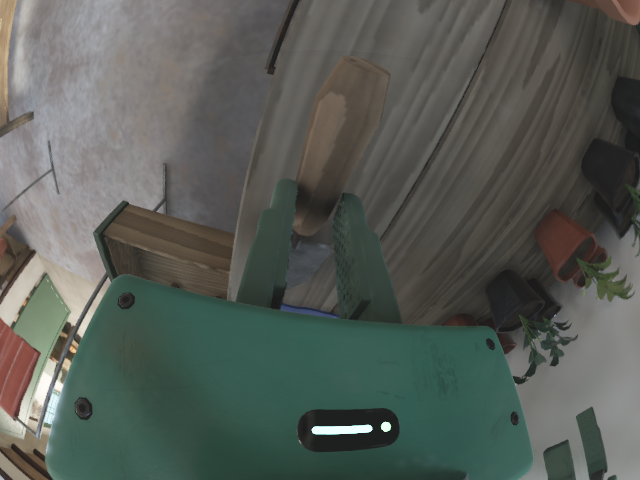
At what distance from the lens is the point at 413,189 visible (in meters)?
0.22

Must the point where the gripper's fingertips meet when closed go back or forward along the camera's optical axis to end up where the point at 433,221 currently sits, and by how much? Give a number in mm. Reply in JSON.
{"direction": "forward", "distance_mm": 101}

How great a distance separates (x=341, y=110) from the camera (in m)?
0.08

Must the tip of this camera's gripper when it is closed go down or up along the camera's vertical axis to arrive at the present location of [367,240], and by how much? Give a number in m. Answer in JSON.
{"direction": "down", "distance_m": 0.030}

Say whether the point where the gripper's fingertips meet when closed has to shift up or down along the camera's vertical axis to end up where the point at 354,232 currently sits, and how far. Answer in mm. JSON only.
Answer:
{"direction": "down", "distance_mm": 27}

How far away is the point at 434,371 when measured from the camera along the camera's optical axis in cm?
4.5

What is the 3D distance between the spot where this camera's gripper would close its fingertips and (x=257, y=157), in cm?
8.6

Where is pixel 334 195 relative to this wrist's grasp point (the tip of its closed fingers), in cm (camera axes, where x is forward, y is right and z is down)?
(-2.1, 1.0, 0.7)

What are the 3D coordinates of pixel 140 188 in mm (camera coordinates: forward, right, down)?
(1104, -1035, -297)

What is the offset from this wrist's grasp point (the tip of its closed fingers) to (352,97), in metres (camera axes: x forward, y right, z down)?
(-0.067, 0.014, -0.022)

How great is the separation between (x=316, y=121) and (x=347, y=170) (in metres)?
0.03

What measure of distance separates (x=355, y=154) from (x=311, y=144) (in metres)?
0.02

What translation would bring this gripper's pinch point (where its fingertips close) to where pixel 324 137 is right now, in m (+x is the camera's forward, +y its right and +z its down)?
(-0.051, 0.004, -0.012)

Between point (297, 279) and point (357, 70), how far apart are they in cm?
22.8

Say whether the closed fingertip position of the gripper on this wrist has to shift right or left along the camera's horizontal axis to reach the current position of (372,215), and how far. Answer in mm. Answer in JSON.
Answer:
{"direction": "right", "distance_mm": 55}

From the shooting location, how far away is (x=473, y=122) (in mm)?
172

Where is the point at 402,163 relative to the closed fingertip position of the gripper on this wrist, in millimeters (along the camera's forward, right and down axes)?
(59, 77, -40)

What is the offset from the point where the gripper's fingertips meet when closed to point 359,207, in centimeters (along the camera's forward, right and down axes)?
(-2.6, 2.2, 1.4)

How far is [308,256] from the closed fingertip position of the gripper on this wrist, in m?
0.09

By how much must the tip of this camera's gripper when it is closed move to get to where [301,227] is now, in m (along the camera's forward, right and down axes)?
(0.005, -0.009, 0.022)
